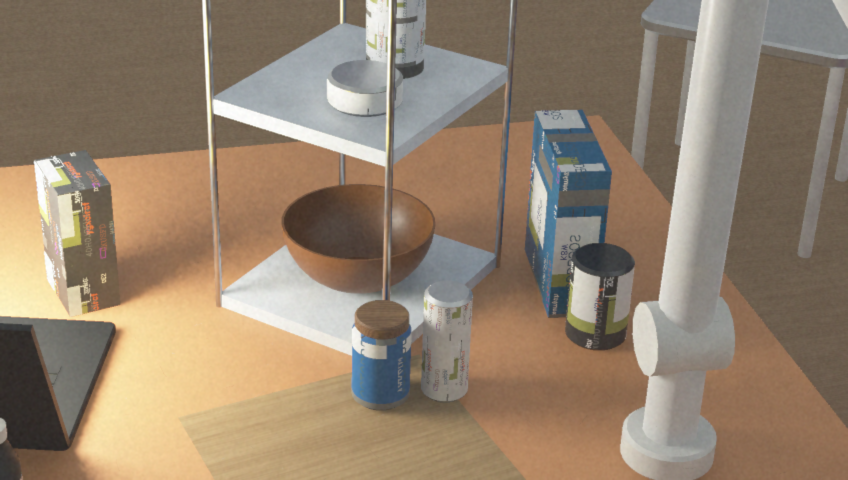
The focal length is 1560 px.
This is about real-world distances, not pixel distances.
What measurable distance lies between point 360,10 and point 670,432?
2.879 metres

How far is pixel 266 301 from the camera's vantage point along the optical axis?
188.6 cm

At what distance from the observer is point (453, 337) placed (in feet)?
5.578

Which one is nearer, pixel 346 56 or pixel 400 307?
pixel 400 307

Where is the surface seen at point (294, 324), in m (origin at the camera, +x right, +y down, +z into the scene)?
(-0.154, 0.101, 1.851)

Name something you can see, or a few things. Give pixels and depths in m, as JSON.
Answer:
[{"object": "can", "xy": [599, 296], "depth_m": 1.805}]

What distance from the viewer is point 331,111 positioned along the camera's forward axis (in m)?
1.745

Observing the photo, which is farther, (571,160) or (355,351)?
(571,160)

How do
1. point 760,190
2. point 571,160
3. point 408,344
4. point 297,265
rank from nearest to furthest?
point 408,344, point 571,160, point 297,265, point 760,190

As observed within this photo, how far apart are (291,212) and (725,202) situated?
637 mm

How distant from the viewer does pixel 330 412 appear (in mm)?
1727

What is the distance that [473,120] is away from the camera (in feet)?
12.361

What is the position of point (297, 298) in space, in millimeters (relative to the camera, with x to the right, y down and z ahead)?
(-154, 71, 1894)

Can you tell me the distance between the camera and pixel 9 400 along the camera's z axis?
158.1 cm

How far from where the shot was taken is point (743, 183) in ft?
11.585

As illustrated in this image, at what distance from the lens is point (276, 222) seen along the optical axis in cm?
208.6

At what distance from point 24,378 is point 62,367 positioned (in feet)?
0.716

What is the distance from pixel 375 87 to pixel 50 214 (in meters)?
0.432
